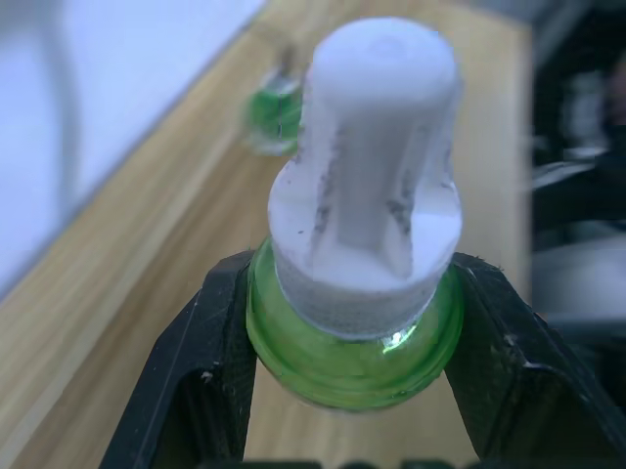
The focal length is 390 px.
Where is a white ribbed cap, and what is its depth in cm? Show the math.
Pixel: (339, 243)
Edges: (363, 20), (366, 339)
Apparent size = sqrt((366 - 363)^2 + (339 - 20)^2) = 319 px
Physical size ≈ 4.8 cm
Depth = focal length * physical size / apparent size = 390 * 4.8 / 319 = 5.9 cm
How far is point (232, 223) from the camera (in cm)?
26.0
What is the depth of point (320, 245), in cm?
5.6
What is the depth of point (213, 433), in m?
0.064
